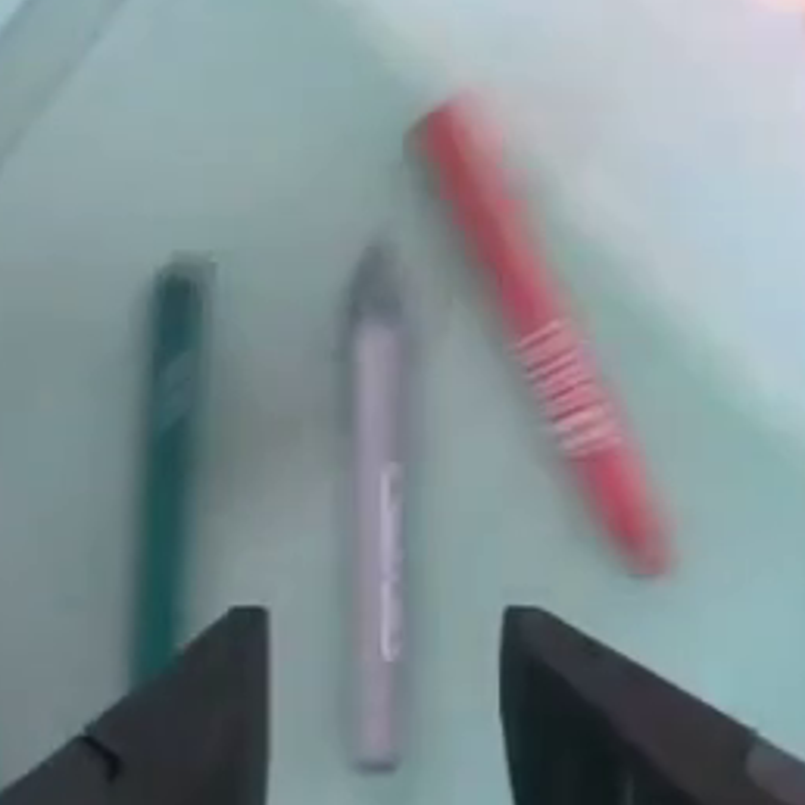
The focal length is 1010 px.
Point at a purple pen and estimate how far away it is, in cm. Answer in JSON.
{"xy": [375, 347], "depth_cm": 17.0}
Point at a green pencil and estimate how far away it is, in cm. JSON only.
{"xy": [173, 391], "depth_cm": 16.7}
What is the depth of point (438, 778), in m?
0.177
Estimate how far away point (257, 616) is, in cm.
10.5
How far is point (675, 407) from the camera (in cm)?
17.9
